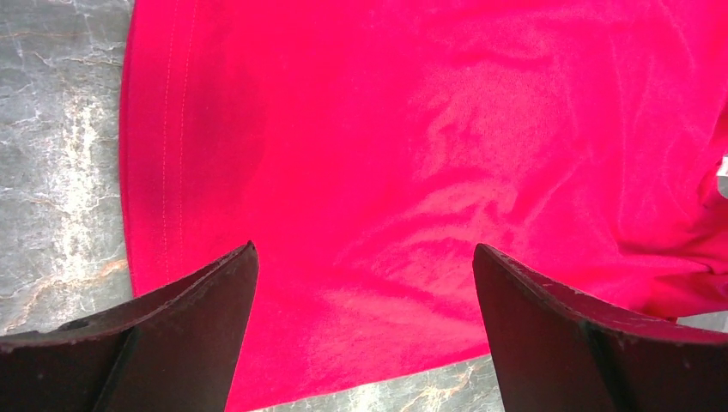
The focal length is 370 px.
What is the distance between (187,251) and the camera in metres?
0.181

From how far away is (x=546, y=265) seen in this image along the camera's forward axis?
32.1 cm

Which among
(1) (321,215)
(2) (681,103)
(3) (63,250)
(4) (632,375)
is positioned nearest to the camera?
(4) (632,375)

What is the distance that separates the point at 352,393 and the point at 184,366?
0.628ft

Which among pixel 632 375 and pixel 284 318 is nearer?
pixel 632 375

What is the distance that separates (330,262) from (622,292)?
35.0 cm

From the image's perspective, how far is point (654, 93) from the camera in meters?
0.342

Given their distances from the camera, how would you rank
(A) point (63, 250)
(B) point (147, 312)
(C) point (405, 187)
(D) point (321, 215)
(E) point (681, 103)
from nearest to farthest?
(B) point (147, 312) < (A) point (63, 250) < (D) point (321, 215) < (C) point (405, 187) < (E) point (681, 103)

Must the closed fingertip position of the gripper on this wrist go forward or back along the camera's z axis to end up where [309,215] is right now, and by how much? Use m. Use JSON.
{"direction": "forward", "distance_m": 0.058}

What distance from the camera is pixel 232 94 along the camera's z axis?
0.573 ft

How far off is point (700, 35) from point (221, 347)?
47.7 cm

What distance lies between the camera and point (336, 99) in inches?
7.84

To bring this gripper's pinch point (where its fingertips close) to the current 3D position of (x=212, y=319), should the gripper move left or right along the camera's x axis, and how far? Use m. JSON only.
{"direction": "left", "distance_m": 0.042}

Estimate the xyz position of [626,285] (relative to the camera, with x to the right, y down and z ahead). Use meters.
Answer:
(0.279, 0.085, 0.399)

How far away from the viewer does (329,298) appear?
226 millimetres

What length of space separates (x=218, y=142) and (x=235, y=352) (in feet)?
0.326

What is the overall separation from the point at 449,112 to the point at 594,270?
24.2cm

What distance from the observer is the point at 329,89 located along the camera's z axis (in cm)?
19.6

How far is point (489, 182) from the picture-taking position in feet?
0.876

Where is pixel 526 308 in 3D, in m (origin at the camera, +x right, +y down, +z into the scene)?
(0.042, 0.027, 0.098)

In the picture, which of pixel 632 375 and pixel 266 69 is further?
pixel 266 69

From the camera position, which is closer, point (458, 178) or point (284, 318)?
point (284, 318)

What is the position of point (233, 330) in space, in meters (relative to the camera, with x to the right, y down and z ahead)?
(-0.045, 0.040, 0.121)

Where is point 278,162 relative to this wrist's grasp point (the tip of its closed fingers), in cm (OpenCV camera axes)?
(-4.5, -4.2, 4.3)

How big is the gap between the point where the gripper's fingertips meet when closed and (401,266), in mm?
102

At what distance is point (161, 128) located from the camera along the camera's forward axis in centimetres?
16.3

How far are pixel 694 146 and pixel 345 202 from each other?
0.408 meters
